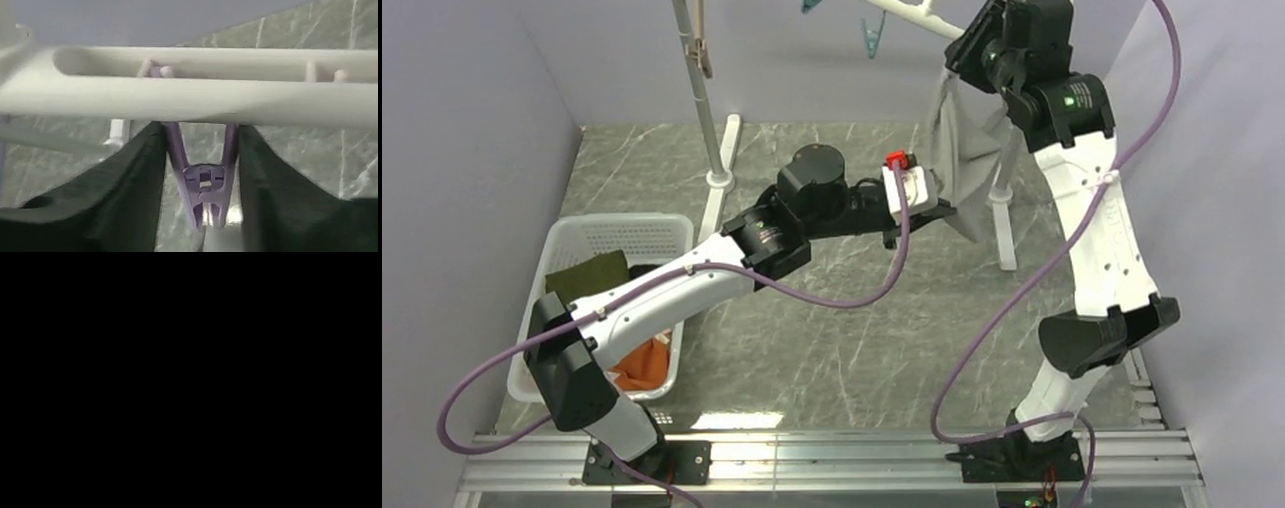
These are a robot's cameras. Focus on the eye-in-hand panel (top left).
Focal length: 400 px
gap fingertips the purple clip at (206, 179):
0.8 inches
